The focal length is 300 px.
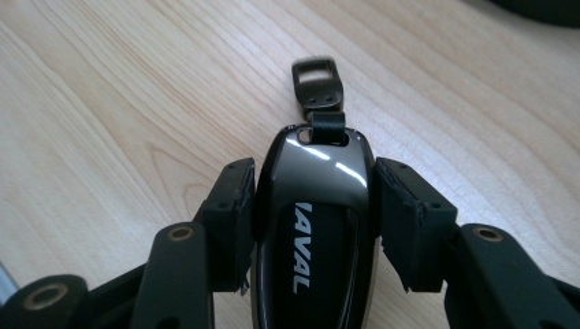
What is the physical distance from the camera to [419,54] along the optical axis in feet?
0.474

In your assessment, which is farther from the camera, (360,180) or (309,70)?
(309,70)

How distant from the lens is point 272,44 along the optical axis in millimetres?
155

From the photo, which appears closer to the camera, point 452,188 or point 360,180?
point 360,180

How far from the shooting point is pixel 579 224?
4.93 inches

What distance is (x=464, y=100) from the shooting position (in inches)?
5.45

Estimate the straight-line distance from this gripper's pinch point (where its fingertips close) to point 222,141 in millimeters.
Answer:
60

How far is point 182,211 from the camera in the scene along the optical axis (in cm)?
14.8

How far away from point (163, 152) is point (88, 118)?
50mm

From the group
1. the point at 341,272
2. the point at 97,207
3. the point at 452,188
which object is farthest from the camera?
the point at 97,207

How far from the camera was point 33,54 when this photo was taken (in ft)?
0.571

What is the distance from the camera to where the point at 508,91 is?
0.448 feet

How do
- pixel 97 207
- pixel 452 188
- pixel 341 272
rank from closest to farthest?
pixel 341 272 → pixel 452 188 → pixel 97 207

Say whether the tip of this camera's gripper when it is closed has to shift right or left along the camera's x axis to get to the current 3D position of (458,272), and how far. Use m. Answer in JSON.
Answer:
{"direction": "right", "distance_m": 0.027}

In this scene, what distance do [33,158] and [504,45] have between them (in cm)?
25.0

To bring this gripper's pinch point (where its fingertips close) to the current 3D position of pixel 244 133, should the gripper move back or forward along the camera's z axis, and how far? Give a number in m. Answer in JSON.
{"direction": "forward", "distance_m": 0.037}

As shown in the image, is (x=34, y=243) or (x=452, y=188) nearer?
(x=452, y=188)

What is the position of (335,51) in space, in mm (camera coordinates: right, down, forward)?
(23, -57, 150)

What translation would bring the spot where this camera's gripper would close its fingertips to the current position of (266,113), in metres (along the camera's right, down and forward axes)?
(-0.021, -0.032, 0.038)

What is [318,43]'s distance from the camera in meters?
0.152

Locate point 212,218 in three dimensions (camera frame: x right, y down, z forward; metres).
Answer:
(-0.018, 0.013, 0.069)

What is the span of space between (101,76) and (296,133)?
13.9cm

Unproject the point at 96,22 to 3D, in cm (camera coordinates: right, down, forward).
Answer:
(-11.2, -8.2, 17.2)

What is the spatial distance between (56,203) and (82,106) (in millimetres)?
54

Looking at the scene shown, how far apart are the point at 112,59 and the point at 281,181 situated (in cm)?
14.4

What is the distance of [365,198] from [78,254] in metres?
0.152

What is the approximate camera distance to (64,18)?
0.574ft
